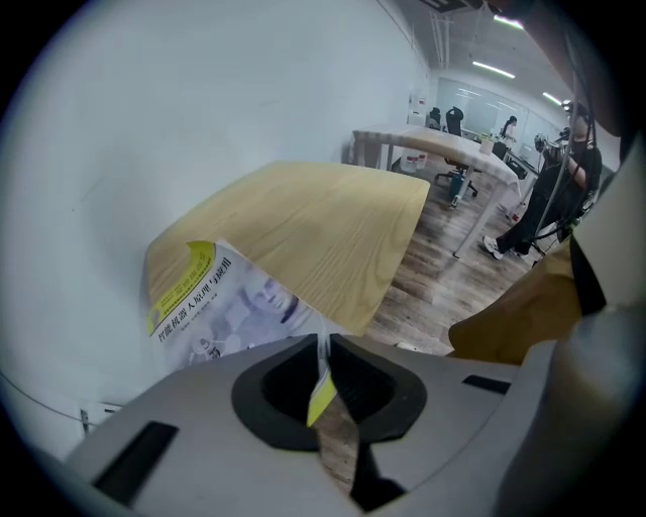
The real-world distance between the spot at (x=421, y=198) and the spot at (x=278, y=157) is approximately 609 mm.
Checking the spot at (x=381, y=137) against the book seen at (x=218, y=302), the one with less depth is the book seen at (x=218, y=302).
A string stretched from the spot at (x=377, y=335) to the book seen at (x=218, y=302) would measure 835 mm.
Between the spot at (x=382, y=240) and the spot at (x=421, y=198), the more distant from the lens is the spot at (x=421, y=198).
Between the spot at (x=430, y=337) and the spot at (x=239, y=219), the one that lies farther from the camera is the spot at (x=430, y=337).
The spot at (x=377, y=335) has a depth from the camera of 771 mm.
